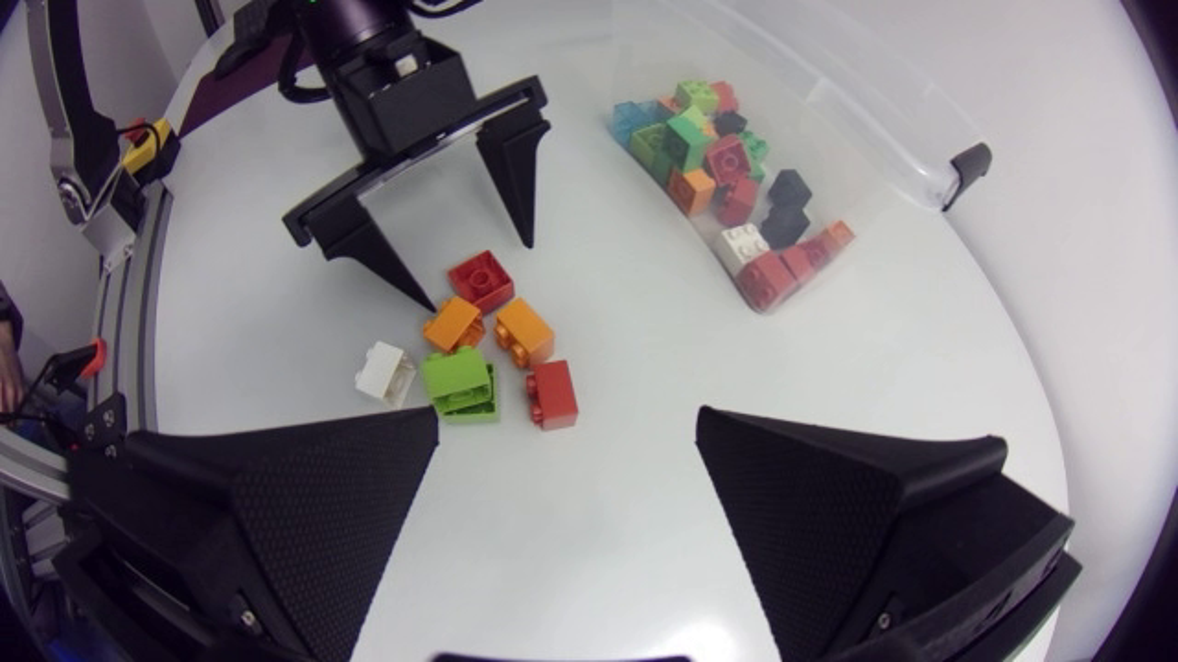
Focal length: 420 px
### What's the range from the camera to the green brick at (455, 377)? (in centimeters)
Looks like 19.6 centimeters.

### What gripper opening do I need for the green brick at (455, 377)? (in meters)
Something like 0.031 meters.

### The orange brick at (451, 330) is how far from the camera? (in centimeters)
About 23.3 centimeters from the camera.

